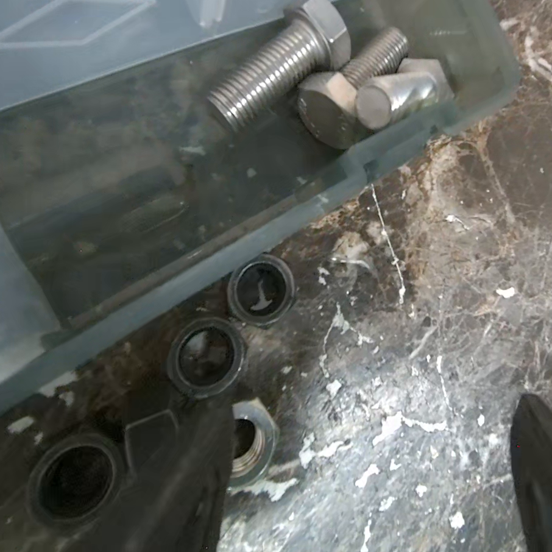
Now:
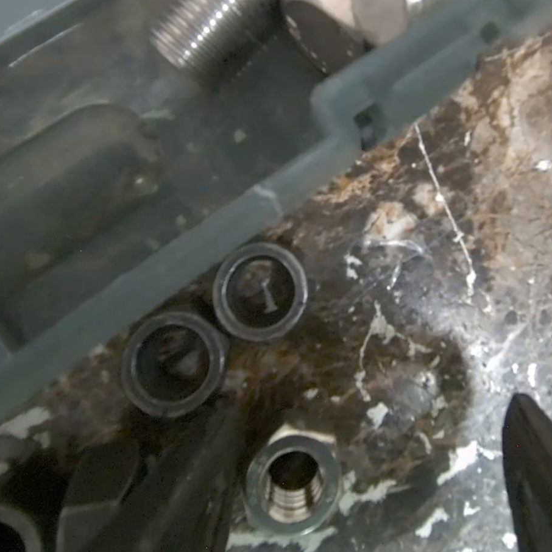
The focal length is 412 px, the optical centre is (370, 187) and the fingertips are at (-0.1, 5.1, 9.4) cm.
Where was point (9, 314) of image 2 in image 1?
[60, 286]
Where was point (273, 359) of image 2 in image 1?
[261, 341]
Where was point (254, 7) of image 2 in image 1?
[281, 88]
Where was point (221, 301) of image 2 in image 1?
[233, 294]
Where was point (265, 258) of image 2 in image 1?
[264, 264]
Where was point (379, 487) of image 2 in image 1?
[331, 445]
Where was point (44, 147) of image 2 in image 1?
[106, 163]
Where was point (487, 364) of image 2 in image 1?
[409, 354]
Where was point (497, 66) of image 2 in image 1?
[425, 149]
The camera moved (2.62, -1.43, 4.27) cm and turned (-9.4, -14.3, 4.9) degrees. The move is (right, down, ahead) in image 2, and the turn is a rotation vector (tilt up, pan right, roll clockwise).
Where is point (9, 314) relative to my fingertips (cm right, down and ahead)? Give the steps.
Same point in image 1: (60, 286)
Lens distortion: small
With the camera's turn undone = (60, 286) rotated by (9.4, 14.3, -4.9) degrees = (209, 226)
Shift in x = 209 - 9 = 200 px
Pixels from centre = 209 - 370 = -161 px
Depth = (focal length × move right - pixels from centre × move ahead) / shift = (412 × 2.62 - (-161) × 4.27) / 200 = (1079.44 - (-687.47)) / 200 = 1766.91 / 200 = 8.8 cm
Right of the camera = (x - centre x) × depth / focal length = (9 - 370) × 8.8 / 412 = -7.7 cm
Down from the camera = (y - centre y) × depth / focal length = (314 - 187) × 8.8 / 412 = 2.7 cm
Offset = (right, down, depth) - fingertips = (-7.7, 2.7, 8.8) - (-0.1, 5.1, 9.4) = (-7.6, -2.4, -0.6) cm
Would closing now pinch that exact spot? no
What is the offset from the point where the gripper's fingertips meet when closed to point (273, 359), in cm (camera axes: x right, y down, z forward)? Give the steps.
Same point in image 1: (261, 341)
Lens distortion: small
With the camera's turn undone = (261, 341) rotated by (9.4, 14.3, -4.9) degrees = (378, 268)
Shift in x = 378 - 273 = 105 px
Pixels from centre = 378 - 370 = 8 px
Depth = (focal length × move right - pixels from centre × move ahead) / shift = (412 × 2.62 - 8 × 4.27) / 105 = (1079.44 - 34.16) / 105 = 1045.28 / 105 = 10.0 cm
Right of the camera ≈ -2.4 cm
Down from the camera ≈ 3.9 cm
Offset = (right, down, depth) - fingertips = (-2.4, 3.9, 10.0) - (-0.1, 5.1, 9.4) = (-2.3, -1.2, 0.6) cm
Would closing now pinch that exact spot? maybe
